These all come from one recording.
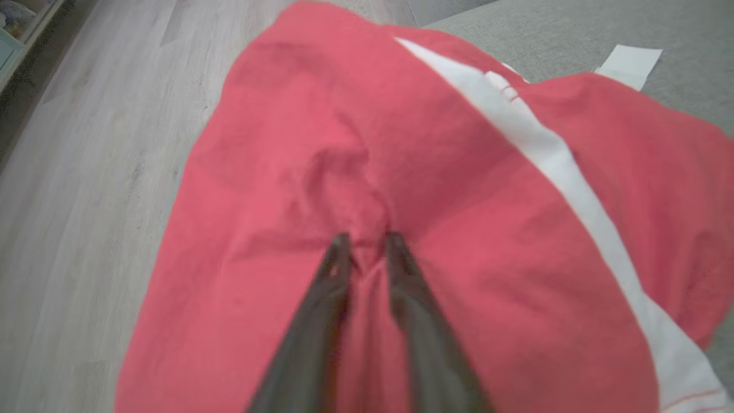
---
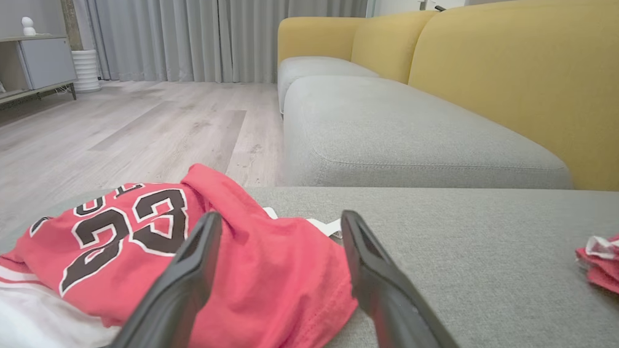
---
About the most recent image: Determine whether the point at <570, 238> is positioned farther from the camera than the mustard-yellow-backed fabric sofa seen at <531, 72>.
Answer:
nope
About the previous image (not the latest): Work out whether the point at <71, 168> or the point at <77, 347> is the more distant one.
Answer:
the point at <71, 168>
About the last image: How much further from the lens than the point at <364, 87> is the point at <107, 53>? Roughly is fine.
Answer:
199 cm
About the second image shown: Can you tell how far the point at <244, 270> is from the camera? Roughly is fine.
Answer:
19 cm
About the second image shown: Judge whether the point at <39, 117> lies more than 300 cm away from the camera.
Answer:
nope
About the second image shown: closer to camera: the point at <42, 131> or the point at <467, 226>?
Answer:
the point at <467, 226>
